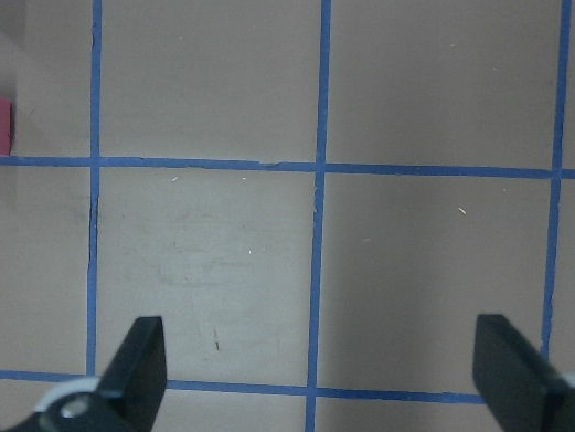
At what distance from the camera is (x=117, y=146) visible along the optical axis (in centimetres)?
54.2

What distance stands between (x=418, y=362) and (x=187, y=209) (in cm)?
29.2

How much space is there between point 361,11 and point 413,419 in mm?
428

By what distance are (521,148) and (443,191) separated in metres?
0.090

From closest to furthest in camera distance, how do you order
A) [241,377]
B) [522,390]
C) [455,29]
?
[522,390], [455,29], [241,377]

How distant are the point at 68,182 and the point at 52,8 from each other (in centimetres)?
18.5

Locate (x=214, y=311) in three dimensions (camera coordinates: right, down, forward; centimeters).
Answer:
(-7.7, 10.1, 55.1)

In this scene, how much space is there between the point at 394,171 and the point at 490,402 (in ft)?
1.356

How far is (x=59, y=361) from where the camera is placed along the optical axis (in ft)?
1.844

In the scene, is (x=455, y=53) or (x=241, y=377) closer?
(x=455, y=53)

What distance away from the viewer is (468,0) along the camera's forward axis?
51.7cm

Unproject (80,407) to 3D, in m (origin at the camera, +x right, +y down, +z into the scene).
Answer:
(-0.039, 0.036, 0.098)

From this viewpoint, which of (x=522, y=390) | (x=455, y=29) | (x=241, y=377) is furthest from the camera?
(x=241, y=377)

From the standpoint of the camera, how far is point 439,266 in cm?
53.9

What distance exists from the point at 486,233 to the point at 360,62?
0.717 feet

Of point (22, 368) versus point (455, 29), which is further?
point (22, 368)

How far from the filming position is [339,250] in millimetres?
541

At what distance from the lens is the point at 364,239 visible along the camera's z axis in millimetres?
539

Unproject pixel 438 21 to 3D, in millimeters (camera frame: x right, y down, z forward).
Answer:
(154, -198, 520)

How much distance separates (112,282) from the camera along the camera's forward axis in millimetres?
553

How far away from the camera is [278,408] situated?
55.6 centimetres

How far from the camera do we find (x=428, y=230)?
53.6cm
